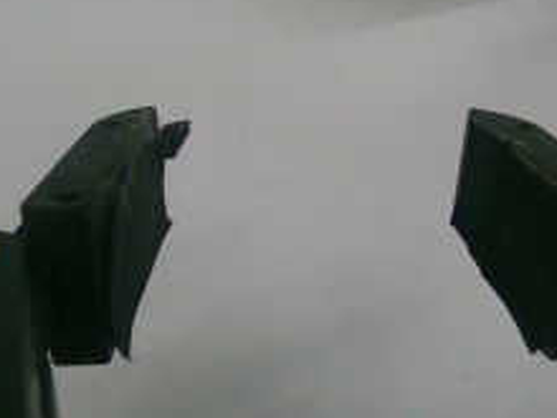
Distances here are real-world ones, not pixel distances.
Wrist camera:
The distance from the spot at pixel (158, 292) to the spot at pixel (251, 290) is twenty-seven millimetres.
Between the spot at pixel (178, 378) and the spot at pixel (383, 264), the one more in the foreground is the spot at pixel (178, 378).
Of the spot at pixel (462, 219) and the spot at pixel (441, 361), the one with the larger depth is the spot at pixel (441, 361).
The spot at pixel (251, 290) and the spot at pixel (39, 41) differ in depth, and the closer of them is the spot at pixel (251, 290).
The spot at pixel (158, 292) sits one hundred fifty-nine millimetres from the camera.
